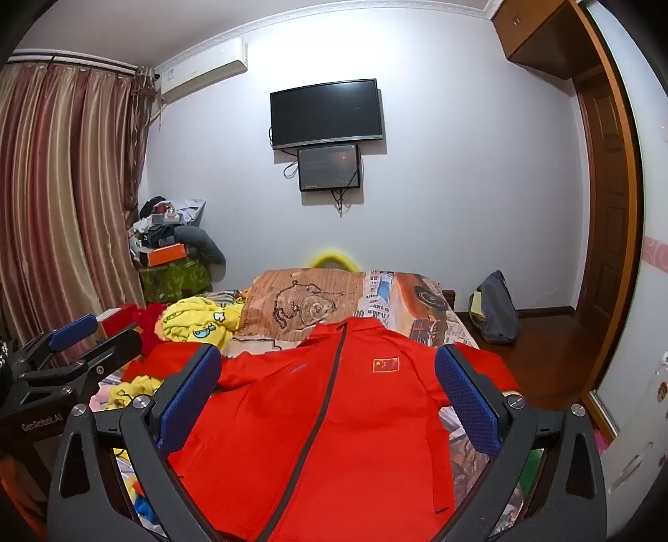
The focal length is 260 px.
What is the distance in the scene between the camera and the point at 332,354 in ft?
1.839

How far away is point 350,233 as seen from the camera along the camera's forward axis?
1.636 metres

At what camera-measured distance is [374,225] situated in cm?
158.8

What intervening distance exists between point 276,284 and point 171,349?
0.432 m

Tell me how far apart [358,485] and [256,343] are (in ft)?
2.017

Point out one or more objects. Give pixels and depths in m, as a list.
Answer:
- bed (422,308): 0.815 m
- brown pillow (304,304): 0.866 m

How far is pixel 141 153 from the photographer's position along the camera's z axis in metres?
1.571

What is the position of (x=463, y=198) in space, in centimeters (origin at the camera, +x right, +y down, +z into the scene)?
(86.2, -49.3, 140.7)

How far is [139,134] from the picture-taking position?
4.764ft

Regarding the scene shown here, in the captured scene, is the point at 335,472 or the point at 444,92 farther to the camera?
the point at 444,92

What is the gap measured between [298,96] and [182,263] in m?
1.352

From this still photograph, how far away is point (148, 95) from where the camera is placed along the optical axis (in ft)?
4.367

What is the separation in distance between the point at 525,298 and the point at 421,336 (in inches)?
57.79

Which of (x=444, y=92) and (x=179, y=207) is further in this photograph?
(x=179, y=207)

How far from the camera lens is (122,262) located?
54.95 inches

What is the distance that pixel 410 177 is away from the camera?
4.729 feet

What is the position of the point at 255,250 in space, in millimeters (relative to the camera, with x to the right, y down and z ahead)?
(-519, -186, 1802)

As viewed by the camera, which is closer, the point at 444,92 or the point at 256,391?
the point at 256,391
